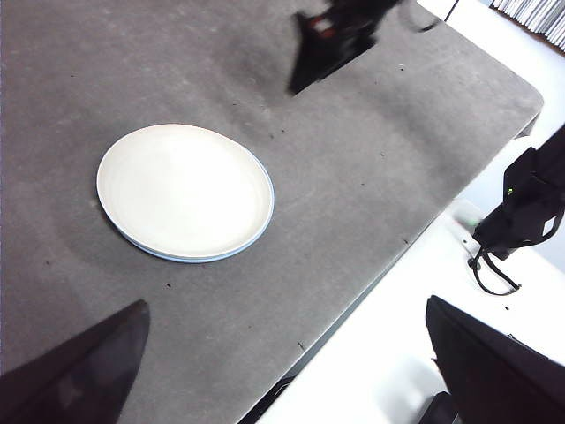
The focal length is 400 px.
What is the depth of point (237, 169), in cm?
54.3
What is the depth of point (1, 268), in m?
0.405
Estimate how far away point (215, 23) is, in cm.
73.7
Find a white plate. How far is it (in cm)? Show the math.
Pixel: (185, 192)
Edge pixels: (97, 179), (272, 208)
Apparent span = sqrt((272 - 97)^2 + (208 - 179)^2) = 177 px
Physical span ≈ 21.2 cm
Depth = focal length * physical span / apparent span = 400 * 21.2 / 177 = 47.9 cm
